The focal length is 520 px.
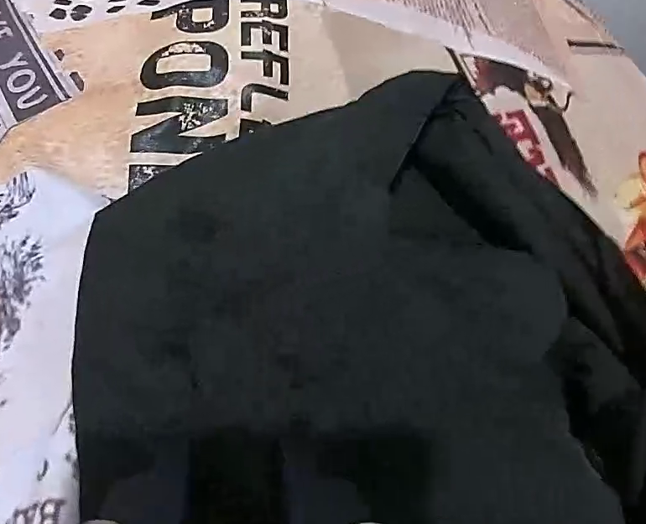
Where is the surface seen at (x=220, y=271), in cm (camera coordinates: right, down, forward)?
(-3.1, 0.3, 15.3)

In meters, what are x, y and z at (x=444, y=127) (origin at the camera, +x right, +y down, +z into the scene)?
(0.056, -0.061, 0.225)

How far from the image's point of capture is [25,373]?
0.129 metres

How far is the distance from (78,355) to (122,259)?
0.038 meters

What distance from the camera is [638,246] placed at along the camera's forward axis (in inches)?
11.47

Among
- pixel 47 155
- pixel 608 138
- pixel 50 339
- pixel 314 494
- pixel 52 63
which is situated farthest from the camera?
pixel 608 138

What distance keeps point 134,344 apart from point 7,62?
0.605 ft

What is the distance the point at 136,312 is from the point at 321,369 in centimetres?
5.7

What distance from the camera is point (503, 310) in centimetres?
17.3

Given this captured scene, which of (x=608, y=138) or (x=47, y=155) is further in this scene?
(x=608, y=138)

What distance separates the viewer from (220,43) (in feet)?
0.735

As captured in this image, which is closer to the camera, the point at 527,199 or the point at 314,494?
the point at 314,494

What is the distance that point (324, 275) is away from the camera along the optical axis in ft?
0.519

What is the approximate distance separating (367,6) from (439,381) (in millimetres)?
205

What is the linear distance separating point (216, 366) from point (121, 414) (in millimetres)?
29

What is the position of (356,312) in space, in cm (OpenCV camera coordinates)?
(1.0, 1.5, 15.6)

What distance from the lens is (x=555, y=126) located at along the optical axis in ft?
0.967

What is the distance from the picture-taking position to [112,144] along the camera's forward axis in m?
0.200

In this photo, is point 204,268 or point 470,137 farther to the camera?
point 470,137

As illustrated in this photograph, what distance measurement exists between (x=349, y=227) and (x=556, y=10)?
33.0 centimetres

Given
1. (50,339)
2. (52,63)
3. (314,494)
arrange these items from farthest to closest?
(52,63)
(50,339)
(314,494)

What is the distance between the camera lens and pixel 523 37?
314mm

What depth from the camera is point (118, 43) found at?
0.741 ft
